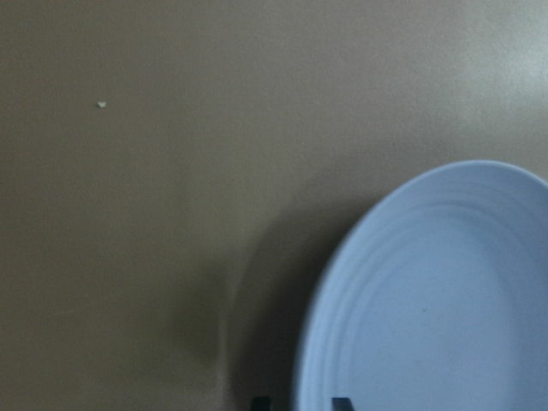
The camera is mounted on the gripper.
What's farther from the viewpoint: the point at (175, 26) or the blue plate at (436, 300)? Answer: blue plate at (436, 300)
The point at (199, 128) is how far from the camera, in centimetres? Answer: 17.4
How far away does the point at (50, 134) sit from the point where this was shot, in centimetres? Answer: 15.1
The point at (530, 199) is how far from the camera, in centimetres? Answer: 22.8
Between the blue plate at (436, 300) and the point at (530, 199), what's the distance, in centimetres? Answer: 8.1
